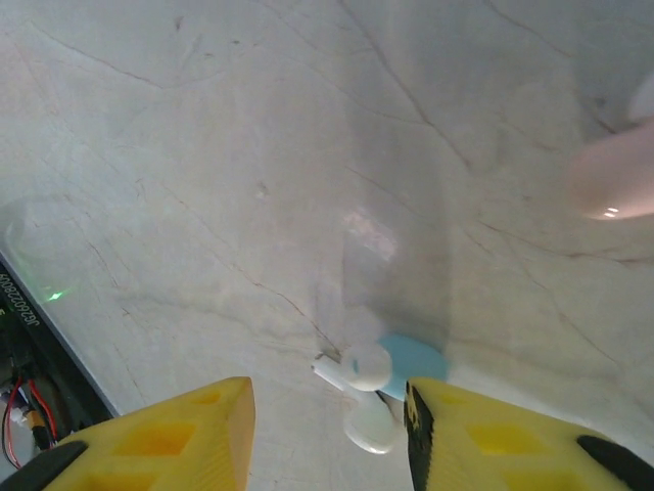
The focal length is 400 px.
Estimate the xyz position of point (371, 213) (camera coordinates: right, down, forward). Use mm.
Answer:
(13, -9, 106)

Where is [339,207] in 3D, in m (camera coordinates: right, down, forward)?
(0.005, -0.011, 0.111)

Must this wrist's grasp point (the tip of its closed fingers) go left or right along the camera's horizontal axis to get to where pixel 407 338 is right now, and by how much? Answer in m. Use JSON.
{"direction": "right", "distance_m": 0.022}

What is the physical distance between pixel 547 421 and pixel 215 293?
0.115 metres

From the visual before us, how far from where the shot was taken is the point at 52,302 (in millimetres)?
238

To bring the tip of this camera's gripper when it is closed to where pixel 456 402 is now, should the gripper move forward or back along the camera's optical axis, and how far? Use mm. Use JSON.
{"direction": "back", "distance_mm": 17}

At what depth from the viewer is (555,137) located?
79mm

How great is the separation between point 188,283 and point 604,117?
14.0 cm

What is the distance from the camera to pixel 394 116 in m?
0.096

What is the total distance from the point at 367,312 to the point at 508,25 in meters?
0.076

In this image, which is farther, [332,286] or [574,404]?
[332,286]

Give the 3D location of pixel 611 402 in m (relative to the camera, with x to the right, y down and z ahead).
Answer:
(0.063, 0.034, 0.086)

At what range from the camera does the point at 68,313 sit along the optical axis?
22.9cm

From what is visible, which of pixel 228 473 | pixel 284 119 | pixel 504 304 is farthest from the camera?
pixel 284 119

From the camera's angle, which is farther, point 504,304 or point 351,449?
point 351,449

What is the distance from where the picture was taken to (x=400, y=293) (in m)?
0.108

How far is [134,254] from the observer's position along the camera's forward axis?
0.574 feet

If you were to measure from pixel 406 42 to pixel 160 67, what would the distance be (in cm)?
8.8

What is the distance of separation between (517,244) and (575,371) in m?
0.031

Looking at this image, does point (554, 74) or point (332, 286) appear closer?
point (554, 74)

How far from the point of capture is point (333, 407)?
0.434 ft

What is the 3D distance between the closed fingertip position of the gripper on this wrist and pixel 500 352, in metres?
0.043

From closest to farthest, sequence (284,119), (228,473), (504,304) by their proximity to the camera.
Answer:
(228,473) < (504,304) < (284,119)

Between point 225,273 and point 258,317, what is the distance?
20 mm

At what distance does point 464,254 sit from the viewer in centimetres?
9.5

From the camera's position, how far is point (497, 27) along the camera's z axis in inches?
3.16

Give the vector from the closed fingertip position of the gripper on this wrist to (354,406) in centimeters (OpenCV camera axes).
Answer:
(0.9, 1.6, 3.4)
